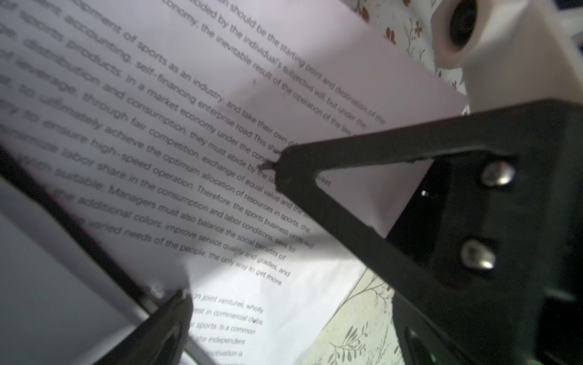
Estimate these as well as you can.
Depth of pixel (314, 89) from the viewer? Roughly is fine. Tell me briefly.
10 cm or so.

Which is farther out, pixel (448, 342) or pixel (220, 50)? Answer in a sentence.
Pixel (220, 50) is further away.

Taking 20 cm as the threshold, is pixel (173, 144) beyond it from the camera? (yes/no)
no

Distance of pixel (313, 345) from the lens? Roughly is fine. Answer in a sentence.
That's 15 cm.

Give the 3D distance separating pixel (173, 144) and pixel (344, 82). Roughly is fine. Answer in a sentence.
That's roughly 9 cm.

